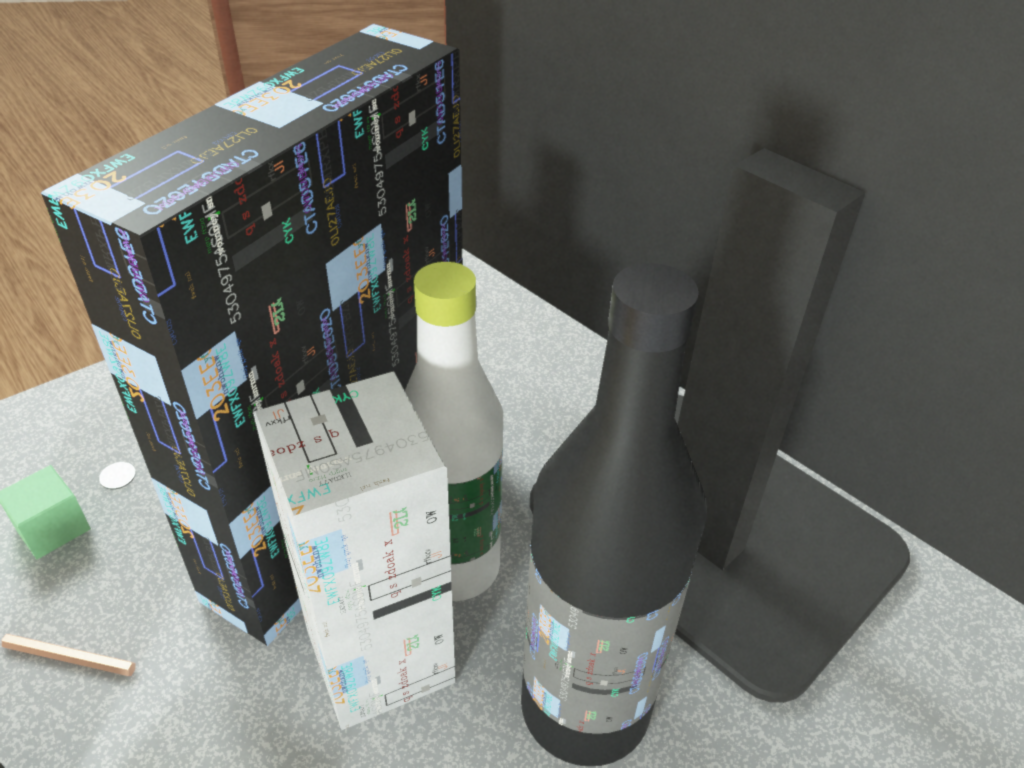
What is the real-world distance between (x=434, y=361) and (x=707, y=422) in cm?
17.3

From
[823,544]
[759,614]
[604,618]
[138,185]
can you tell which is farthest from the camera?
[823,544]

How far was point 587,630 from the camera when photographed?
398 millimetres

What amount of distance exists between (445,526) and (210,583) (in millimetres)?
189

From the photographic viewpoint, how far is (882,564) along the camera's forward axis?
0.58 meters

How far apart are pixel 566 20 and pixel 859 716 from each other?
43.0 centimetres

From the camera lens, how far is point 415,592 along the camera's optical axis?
1.458 ft

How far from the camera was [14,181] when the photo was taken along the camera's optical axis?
247.4cm

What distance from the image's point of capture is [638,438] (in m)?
0.34

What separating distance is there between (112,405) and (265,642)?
0.853 feet

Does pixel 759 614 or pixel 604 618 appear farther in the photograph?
pixel 759 614

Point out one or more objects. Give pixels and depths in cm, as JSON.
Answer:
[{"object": "block", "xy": [44, 511], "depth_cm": 56.4}]

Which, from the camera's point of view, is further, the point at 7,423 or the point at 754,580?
the point at 7,423

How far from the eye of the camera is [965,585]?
583mm

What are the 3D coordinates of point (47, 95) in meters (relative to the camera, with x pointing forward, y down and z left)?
(2.861, -0.932, 1.500)

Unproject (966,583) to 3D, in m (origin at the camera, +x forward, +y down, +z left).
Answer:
(0.584, 0.132, -0.300)

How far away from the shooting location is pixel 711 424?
0.52 m

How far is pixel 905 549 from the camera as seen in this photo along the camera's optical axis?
0.59 metres
